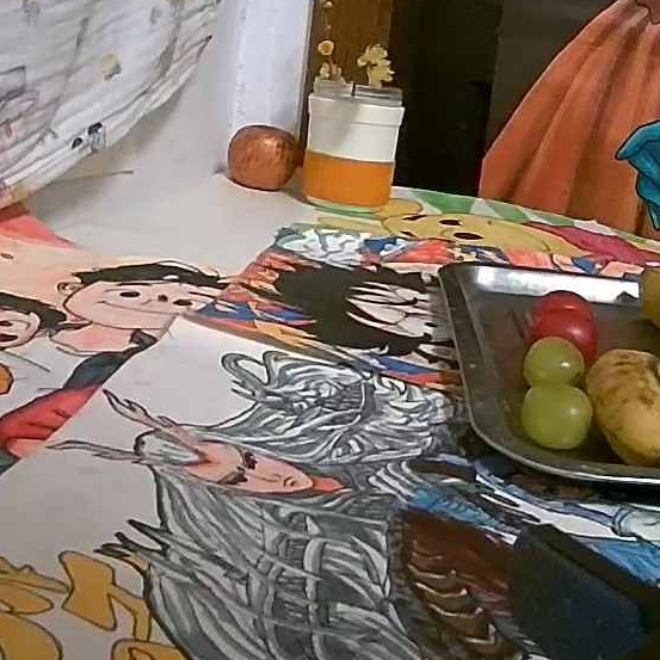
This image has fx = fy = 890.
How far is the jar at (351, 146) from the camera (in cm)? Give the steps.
Real size ≈ 7.7 cm
Opposite edges: (305, 139), (394, 153)
Size in the image = √((394 − 305)² + (153 − 139)²) = 90 px
Distance = focal length × real size ÷ size in the image = 890 × 7.7 ÷ 90 = 76.1 cm
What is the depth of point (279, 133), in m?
0.796
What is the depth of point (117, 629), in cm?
16.5
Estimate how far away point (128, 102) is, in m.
0.569
